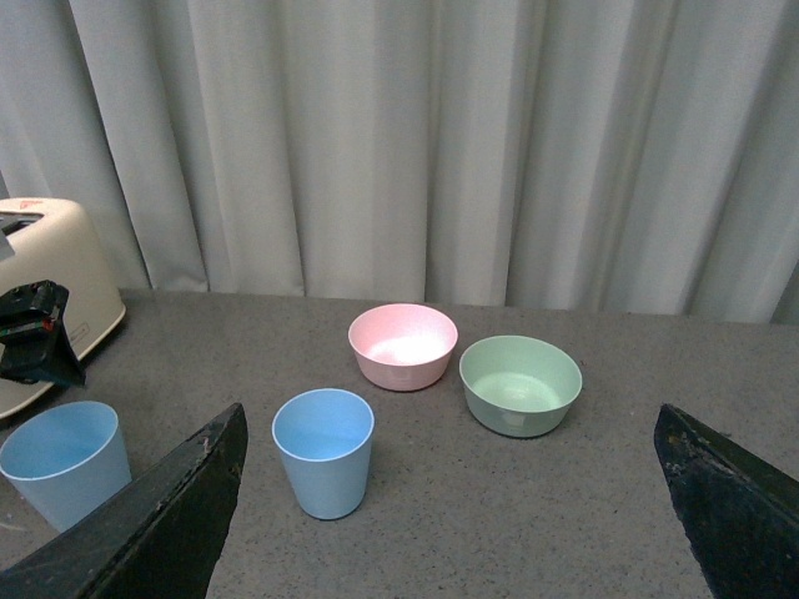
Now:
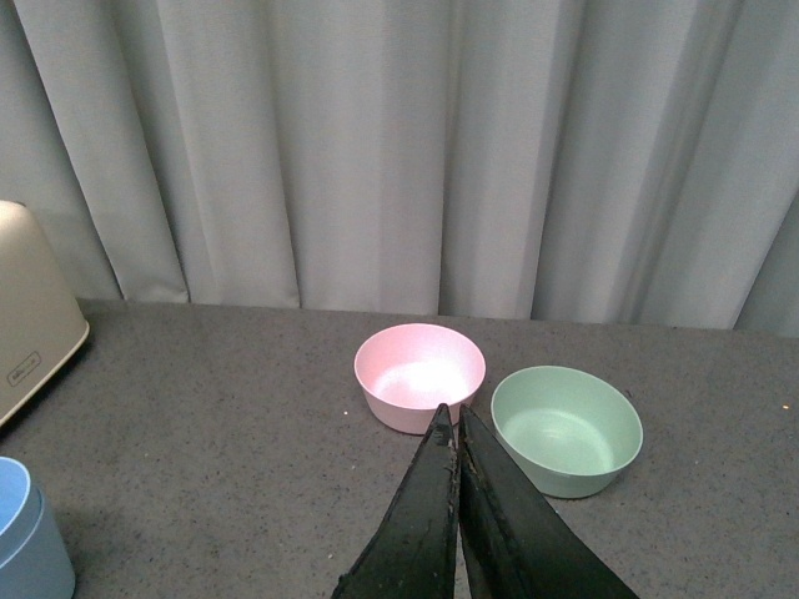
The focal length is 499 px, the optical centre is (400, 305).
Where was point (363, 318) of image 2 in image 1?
[359, 304]
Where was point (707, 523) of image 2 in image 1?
[633, 456]
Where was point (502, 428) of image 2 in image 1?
[471, 385]
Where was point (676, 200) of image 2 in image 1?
[627, 202]
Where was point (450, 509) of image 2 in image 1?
on the gripper
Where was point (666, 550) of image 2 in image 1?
[596, 474]
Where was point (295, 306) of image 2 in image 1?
[300, 294]
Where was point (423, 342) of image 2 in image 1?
[407, 318]
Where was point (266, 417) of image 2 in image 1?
[274, 378]
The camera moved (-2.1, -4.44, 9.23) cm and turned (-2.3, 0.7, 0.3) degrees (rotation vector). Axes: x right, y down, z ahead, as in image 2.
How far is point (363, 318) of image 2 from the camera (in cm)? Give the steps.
Match in image 1: (359, 304)
Lens distortion: small
Corrected for the turn = (359, 304) rotated by (2.3, -0.7, -0.3) degrees = (353, 284)
Shift in y = 284 − 318 = -34 px
Pixels from centre = 284 − 305 = -21 px
Depth = (focal length × move down − pixels from centre × move ahead) / shift = (499 × (-4.44) − (-21) × 9.23) / (-34) = (-2215.56 − (-193.83)) / (-34) = -2021.73 / (-34) = 59.5 cm
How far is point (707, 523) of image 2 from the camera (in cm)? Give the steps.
Match in image 1: (633, 456)
Lens distortion: small
Corrected for the turn = (633, 456) rotated by (2.3, -0.7, -0.3) degrees = (624, 432)
Shift in y = 432 − 523 = -91 px
Pixels from centre = 432 − 305 = 127 px
Depth = (focal length × move down − pixels from centre × move ahead) / shift = (499 × (-4.44) − 127 × 9.23) / (-91) = (-2215.56 − 1172.21) / (-91) = -3387.77 / (-91) = 37.2 cm
